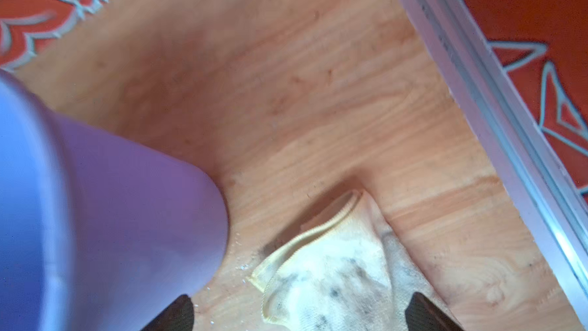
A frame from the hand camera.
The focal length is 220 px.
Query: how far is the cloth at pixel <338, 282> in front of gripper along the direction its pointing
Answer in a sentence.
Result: In the gripper's forward direction, the gap from the tips to the cloth at pixel <338, 282> measures 3.6 inches.
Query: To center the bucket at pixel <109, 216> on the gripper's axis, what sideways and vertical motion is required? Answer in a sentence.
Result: The alignment correction needed for the bucket at pixel <109, 216> in the gripper frame is 4.1 inches left and 0.7 inches up.
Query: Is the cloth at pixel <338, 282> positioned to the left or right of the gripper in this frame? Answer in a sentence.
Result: The cloth at pixel <338, 282> lies to the gripper's right.
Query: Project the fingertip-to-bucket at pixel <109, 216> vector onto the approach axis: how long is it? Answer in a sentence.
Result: The forward distance from the fingertips along the approach axis to the bucket at pixel <109, 216> is 1.4 inches.
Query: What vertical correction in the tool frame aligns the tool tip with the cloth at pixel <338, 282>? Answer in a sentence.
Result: The up/down move of the end effector in its own frame that lines it up with the cloth at pixel <338, 282> is 3.7 inches down.
